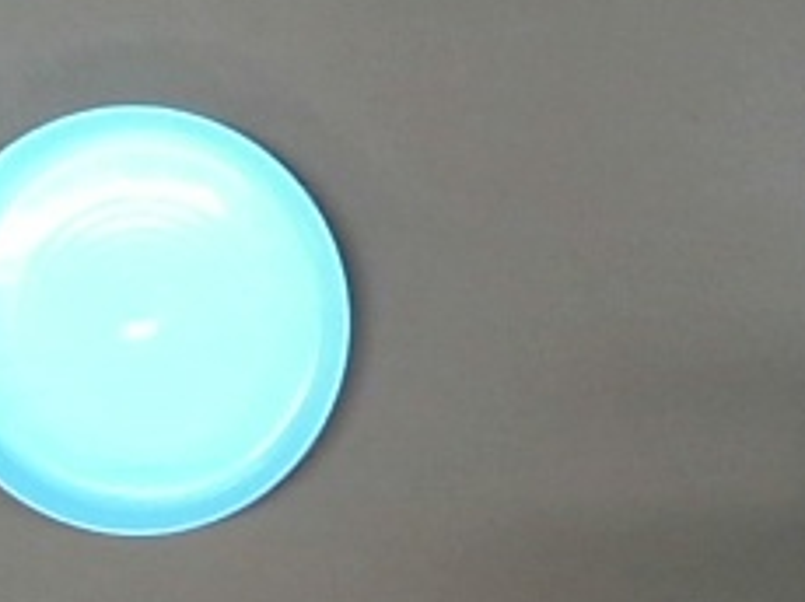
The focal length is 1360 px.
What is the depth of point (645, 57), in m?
0.595
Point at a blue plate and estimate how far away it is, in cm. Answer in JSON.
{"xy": [141, 323], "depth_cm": 59.8}
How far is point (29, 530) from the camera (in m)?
0.613
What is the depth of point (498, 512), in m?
0.609
